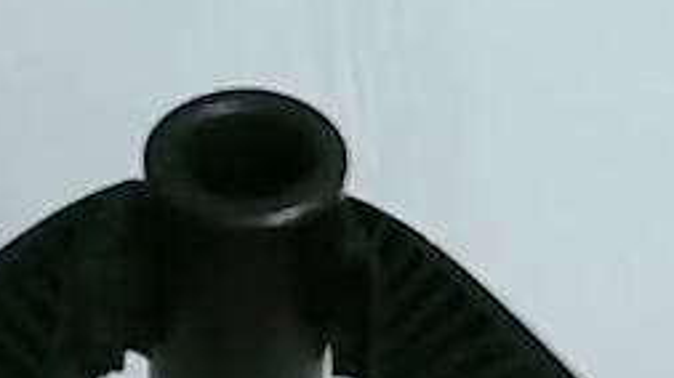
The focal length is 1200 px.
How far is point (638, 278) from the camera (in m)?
0.28
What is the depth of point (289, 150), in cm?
12.0
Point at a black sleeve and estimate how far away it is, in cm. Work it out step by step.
Location: (243, 344)
Edges: (157, 275), (349, 281)
Apparent size = √((349 − 157)² + (281 − 275)²) = 192 px
Real size ≈ 2.0 cm
Distance from the camera = focal length × real size ÷ apparent size = 1200 × 2.0 ÷ 192 = 12.5 cm
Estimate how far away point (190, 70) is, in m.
0.30
